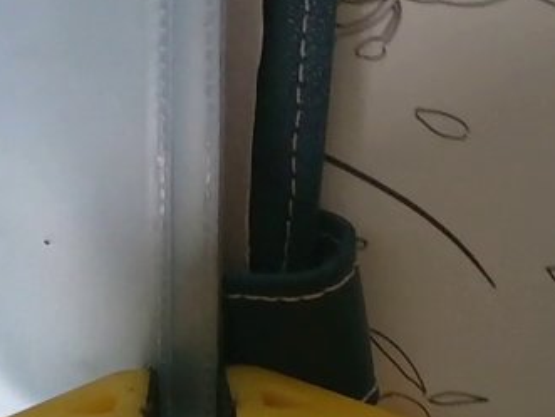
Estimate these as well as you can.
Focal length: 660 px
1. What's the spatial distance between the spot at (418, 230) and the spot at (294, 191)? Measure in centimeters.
1.8 centimeters.
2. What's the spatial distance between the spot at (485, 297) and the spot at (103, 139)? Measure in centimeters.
5.4 centimeters.
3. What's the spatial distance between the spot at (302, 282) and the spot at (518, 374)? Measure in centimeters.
3.2 centimeters.
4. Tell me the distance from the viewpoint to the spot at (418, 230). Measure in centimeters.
9.1 centimeters.
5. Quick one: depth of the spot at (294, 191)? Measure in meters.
0.087 meters.
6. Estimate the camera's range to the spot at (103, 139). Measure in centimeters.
8.3 centimeters.
